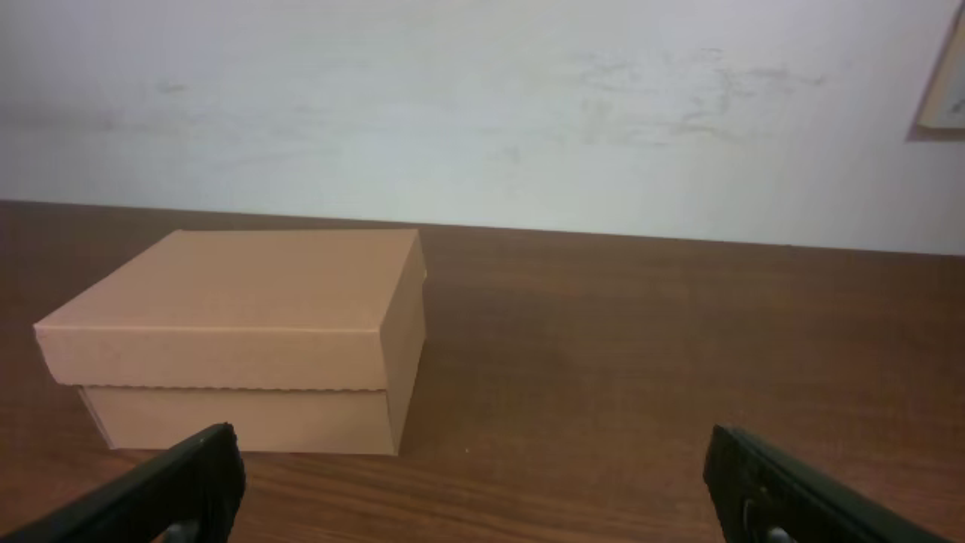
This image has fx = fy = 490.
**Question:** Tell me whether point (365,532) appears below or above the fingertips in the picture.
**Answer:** In the picture, point (365,532) is below the fingertips.

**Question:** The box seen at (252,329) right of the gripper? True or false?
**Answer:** false

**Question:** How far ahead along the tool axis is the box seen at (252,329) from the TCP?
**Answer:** Around 154mm forward.

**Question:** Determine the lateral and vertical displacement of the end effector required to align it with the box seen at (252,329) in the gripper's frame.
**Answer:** Move the gripper 123mm left and 68mm down.

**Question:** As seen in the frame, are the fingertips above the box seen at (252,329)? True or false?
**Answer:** False.

